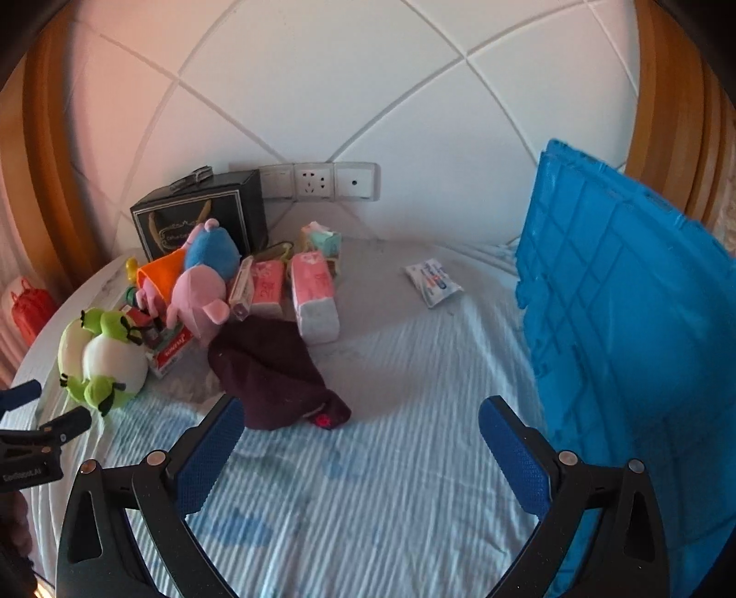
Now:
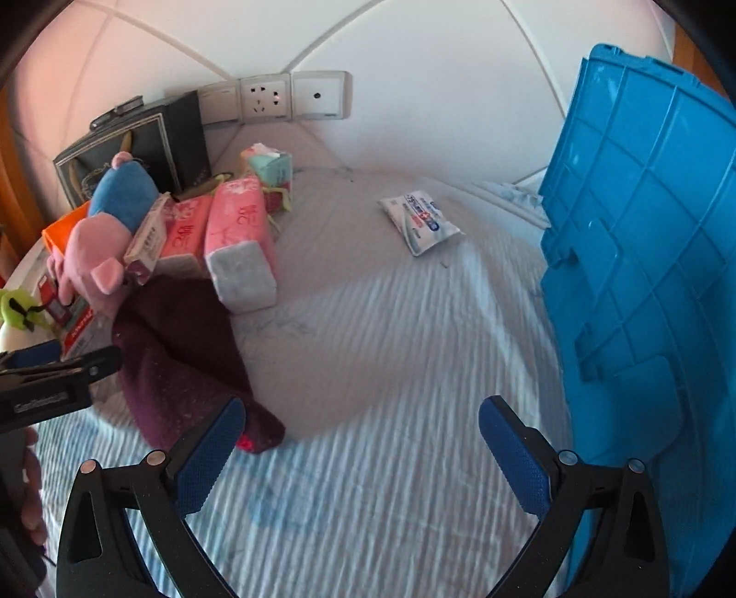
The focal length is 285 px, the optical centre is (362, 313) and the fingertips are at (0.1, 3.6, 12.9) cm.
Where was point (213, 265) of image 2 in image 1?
[301, 312]
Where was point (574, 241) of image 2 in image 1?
[530, 289]
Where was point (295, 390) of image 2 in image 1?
[354, 391]
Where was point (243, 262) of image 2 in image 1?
[321, 311]
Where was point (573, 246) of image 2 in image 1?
[530, 293]
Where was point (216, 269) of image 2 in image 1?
[303, 315]
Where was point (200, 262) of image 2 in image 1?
[282, 309]
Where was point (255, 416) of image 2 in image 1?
[334, 402]
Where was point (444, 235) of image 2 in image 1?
[450, 292]
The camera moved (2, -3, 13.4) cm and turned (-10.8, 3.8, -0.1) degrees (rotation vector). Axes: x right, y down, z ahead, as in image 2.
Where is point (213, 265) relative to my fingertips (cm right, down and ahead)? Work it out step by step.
Match in image 1: (301, 312)
Lens distortion: too large to triangulate
Estimated depth ≈ 20.2 cm
Right of the camera ≈ -11.8 cm
Down from the camera ≈ -3.8 cm
From the fingertips = (right, down, depth) − fingertips = (-11.8, -3.8, 20.2) − (0.1, 3.6, 12.9) = (-11.9, -7.4, 7.3) cm
Between the fingers? no
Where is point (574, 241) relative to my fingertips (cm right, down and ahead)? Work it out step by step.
Match in image 1: (530, 289)
Lens distortion: too large to triangulate
Estimated depth ≈ 17.3 cm
Right of the camera ≈ 16.8 cm
Down from the camera ≈ -5.7 cm
From the fingertips = (right, down, depth) − fingertips = (16.8, -5.7, 17.3) − (0.1, 3.6, 12.9) = (16.7, -9.3, 4.4) cm
Between the fingers? no
